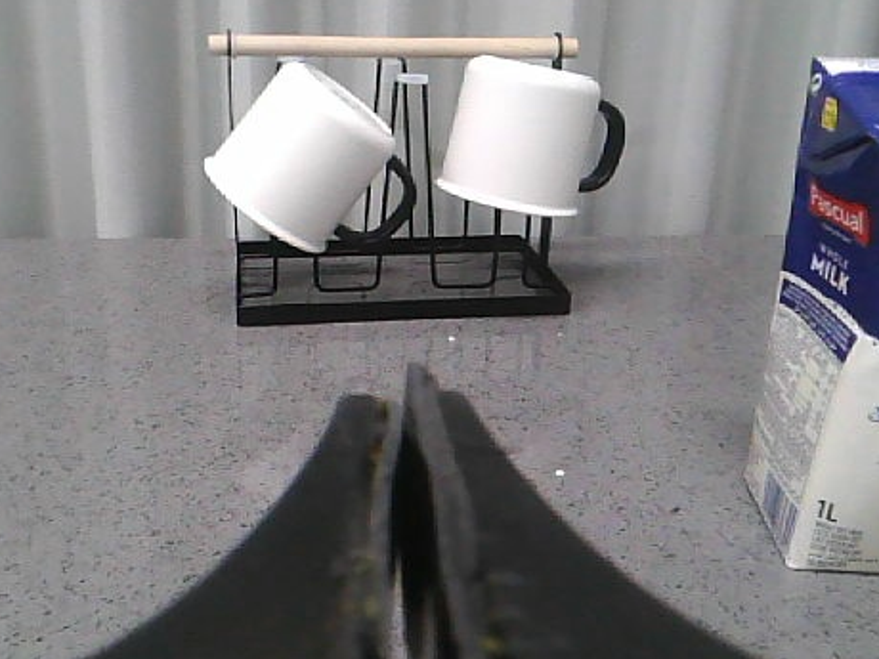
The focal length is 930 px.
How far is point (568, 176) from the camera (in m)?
0.584
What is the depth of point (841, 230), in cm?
37.4
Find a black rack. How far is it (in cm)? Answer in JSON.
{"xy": [432, 272], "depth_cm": 68.5}
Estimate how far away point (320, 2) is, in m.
0.751
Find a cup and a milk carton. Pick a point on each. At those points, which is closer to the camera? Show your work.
Cup: pixel (306, 151), depth ≈ 54.9 cm
Milk carton: pixel (876, 415), depth ≈ 35.7 cm
Depths: 35.7 < 54.9
Closer: milk carton
